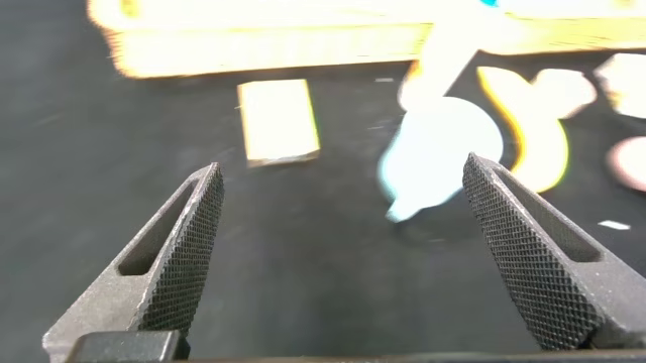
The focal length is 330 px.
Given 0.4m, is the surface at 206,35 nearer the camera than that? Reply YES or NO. YES
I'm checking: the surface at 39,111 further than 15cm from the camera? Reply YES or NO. YES
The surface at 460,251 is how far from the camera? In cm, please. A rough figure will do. about 33cm
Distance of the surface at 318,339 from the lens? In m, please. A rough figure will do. about 0.27m
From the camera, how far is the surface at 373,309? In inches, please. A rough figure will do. about 11in
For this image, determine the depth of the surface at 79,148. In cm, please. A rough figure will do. about 31cm
